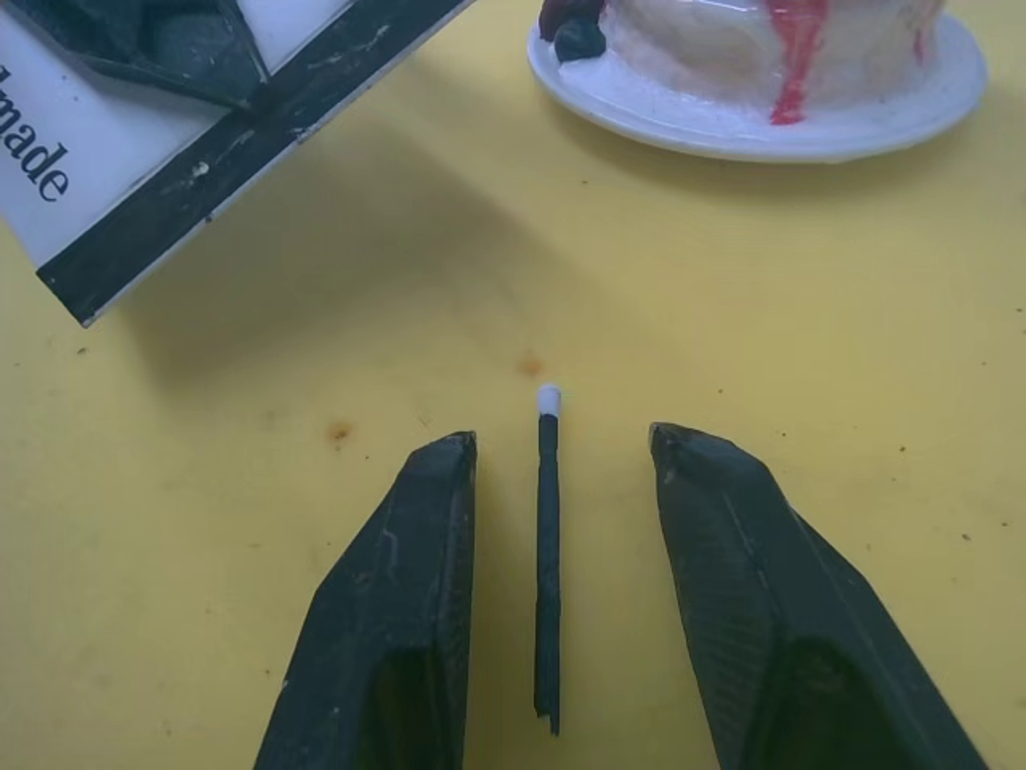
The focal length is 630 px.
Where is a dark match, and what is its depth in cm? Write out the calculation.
Pixel: (549, 546)
Edge pixels: (547, 384), (547, 717)
Size in pixels = 717 - 384 = 333 px
True size: about 5.5 cm
Depth = focal length * true size / size in pixels = 630 * 5.5 / 333 = 10.4 cm
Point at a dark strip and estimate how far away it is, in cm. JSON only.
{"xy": [258, 151], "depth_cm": 10.5}
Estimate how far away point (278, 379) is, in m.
0.120
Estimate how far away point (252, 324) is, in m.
0.129
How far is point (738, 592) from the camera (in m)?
0.068
